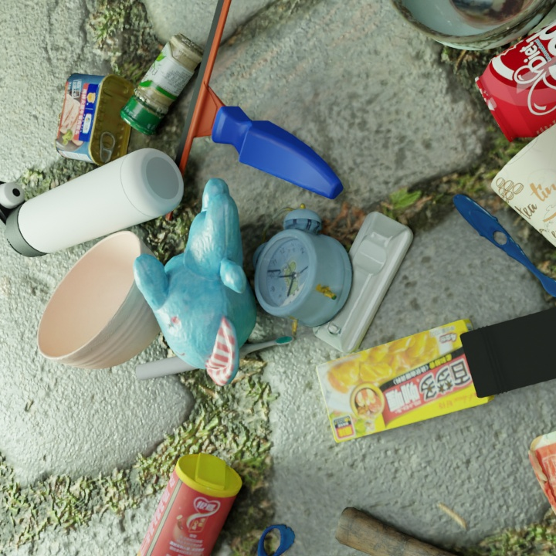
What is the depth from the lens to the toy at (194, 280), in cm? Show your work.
Opposite edges: (203, 194), (237, 372)
True span across the line of sight ≈ 16.7 cm
Span in pixels = sqrt((237 - 203)^2 + (372 - 194)^2) = 181 px
Focal length ≈ 710 px
Depth = focal length * true span / span in pixels = 710 * 16.7 / 181 = 65.5 cm
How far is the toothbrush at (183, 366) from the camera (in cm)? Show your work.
Opposite edges: (135, 372), (290, 342)
True span across the line of sight ≈ 16.1 cm
Span in pixels = sqrt((290 - 135)^2 + (372 - 342)^2) = 158 px
Depth = focal length * true span / span in pixels = 710 * 16.1 / 158 = 72.3 cm
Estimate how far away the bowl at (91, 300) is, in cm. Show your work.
Opposite edges: (111, 234), (111, 367)
True span across the line of sight ≈ 13.7 cm
Span in pixels = 367 - 234 = 133 px
Depth = focal length * true span / span in pixels = 710 * 13.7 / 133 = 73.1 cm
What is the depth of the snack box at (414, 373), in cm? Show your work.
Opposite edges: (324, 402), (467, 362)
True span across the line of sight ≈ 13.4 cm
Span in pixels = sqrt((467 - 324)^2 + (402 - 362)^2) = 148 px
Depth = focal length * true span / span in pixels = 710 * 13.4 / 148 = 64.3 cm
